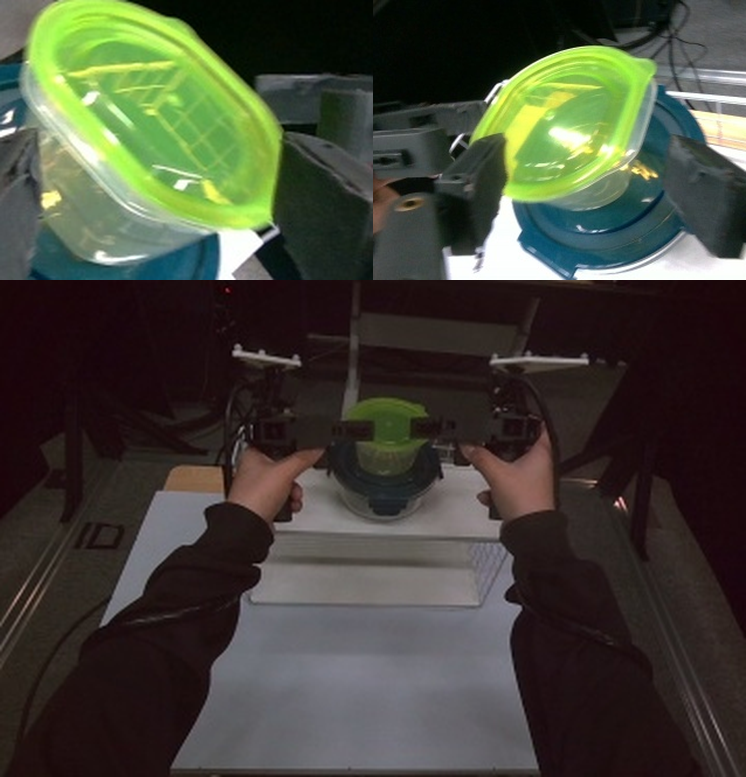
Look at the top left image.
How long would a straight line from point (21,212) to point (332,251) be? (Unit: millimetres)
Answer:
64 millimetres
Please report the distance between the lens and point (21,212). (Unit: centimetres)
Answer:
8.3 centimetres
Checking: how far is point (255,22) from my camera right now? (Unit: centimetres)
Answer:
87.5 centimetres
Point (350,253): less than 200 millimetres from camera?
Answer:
Yes
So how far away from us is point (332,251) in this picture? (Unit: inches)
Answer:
3.3 inches
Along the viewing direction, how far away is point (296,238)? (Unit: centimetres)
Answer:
9.6 centimetres
